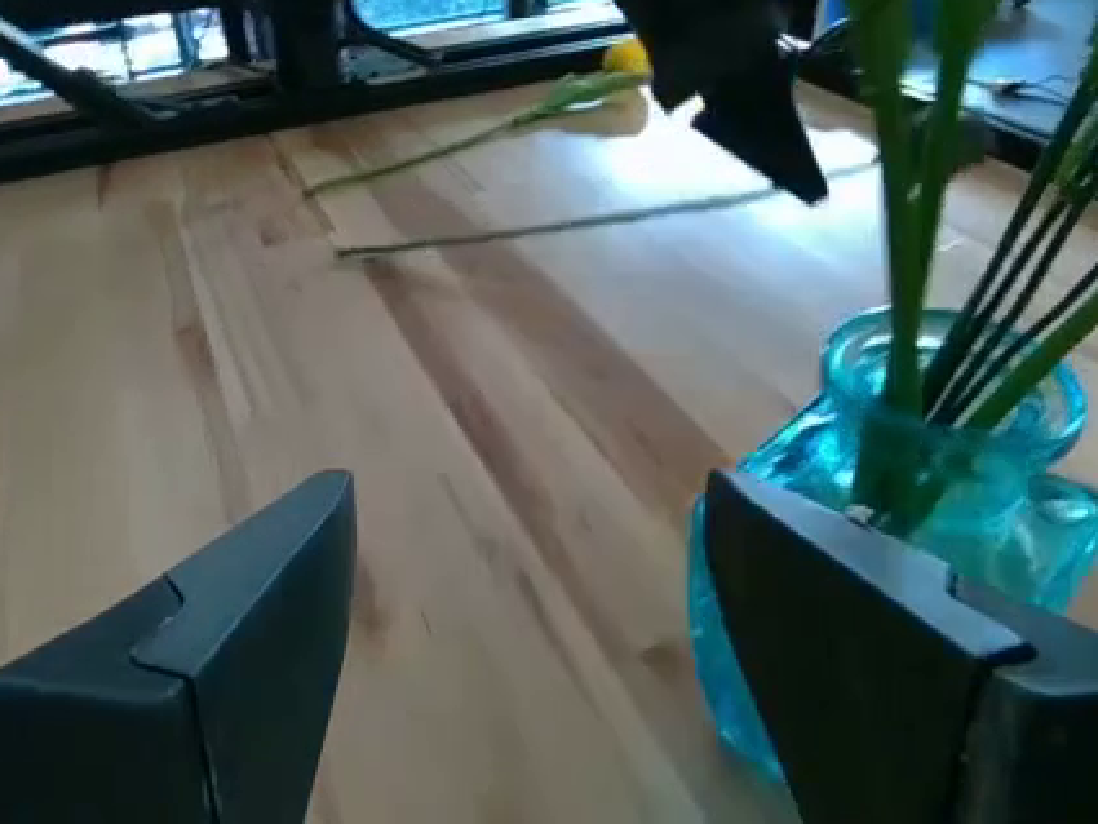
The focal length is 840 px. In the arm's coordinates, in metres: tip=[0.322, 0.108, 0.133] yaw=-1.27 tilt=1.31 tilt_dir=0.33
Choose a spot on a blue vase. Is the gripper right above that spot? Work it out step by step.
Blue vase: at (1019, 525)
Spot straight below the gripper: below the image
Gap right in the image ≈ 0.091 m
Gap up in the image ≈ 0.033 m
Image right, in the arm's axes = (cos(yaw), sin(yaw)) = (cos(-1.27), sin(-1.27)) = (0.296, -0.955)
Image up, in the arm's axes = (-sin(yaw), cos(yaw)) = (0.955, 0.296)
Move = gap right × image right + gap up × image up = 0.091 × (0.296, -0.955) + 0.033 × (0.955, 0.296) = (0.058, -0.077) m
Goal = tip + move = (0.322, 0.108) + (0.058, -0.077) = (0.380, 0.031) m
Distance to move = √(0.058² + (-0.077)²) = 0.096 m
Lined up (within 0.02 m)? 0.096 ≥ 0.02, so no
